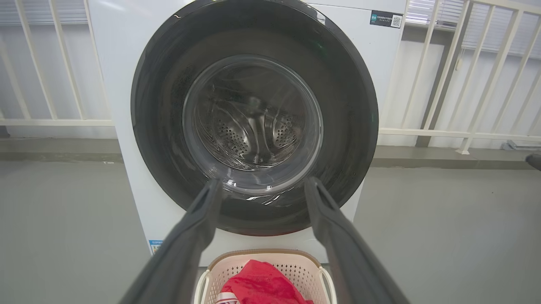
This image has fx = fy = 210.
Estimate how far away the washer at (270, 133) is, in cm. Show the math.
Physical size ≈ 53.6 cm
Edge pixels: (117, 133), (376, 133)
Apparent size = 376 - 117 = 259 px
Depth = focal length * physical size / apparent size = 210 * 53.6 / 259 = 43.5 cm
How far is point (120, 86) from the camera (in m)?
0.402
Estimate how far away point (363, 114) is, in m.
0.375
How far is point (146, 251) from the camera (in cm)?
69.9
